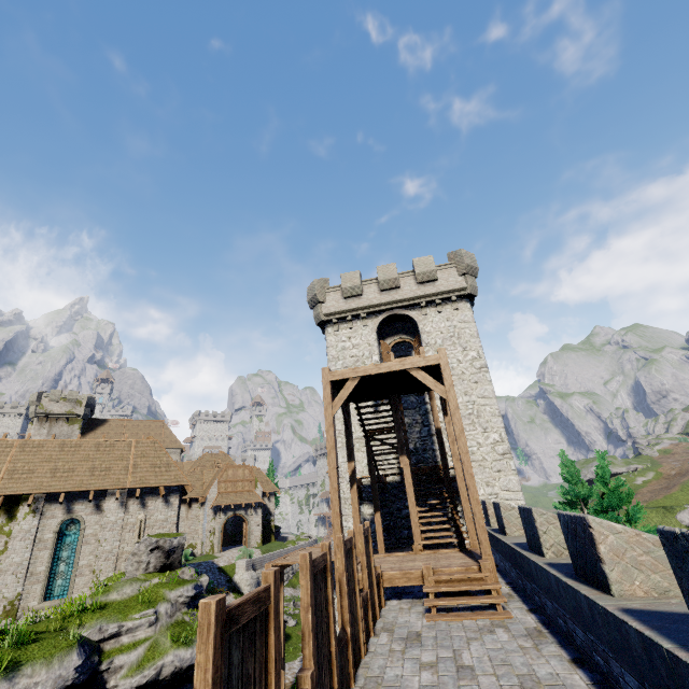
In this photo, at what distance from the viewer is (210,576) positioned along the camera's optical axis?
1168 inches

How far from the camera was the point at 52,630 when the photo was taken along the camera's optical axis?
1339cm

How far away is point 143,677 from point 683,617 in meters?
18.0

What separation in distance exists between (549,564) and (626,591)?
237cm

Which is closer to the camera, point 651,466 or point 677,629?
point 677,629

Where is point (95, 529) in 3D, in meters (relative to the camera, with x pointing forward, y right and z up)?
(19.78, -14.31, -10.60)

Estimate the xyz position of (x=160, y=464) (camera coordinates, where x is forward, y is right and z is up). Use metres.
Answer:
(23.05, -12.28, -8.03)

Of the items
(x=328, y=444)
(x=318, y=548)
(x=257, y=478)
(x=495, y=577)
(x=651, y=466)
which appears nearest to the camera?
(x=495, y=577)

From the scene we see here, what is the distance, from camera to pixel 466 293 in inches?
877

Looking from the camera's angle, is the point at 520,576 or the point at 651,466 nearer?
the point at 520,576

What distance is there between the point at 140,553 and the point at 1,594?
646 cm

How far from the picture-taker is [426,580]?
8.57 meters

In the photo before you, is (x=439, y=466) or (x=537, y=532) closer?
(x=537, y=532)

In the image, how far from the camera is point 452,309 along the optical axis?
73.8 feet

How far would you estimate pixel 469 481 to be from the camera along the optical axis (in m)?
9.49

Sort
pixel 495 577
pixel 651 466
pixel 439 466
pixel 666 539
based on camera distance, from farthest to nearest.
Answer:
pixel 651 466 → pixel 439 466 → pixel 495 577 → pixel 666 539

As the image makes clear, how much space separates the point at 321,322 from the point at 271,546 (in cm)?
2987

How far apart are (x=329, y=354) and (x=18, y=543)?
19.3m

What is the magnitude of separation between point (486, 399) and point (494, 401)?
477mm

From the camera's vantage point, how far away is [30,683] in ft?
35.9

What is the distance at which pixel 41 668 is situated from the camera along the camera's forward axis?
11.3 m

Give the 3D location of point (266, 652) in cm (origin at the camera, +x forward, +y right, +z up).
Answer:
(306, -69, -274)

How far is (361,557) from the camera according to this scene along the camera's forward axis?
24.7 feet
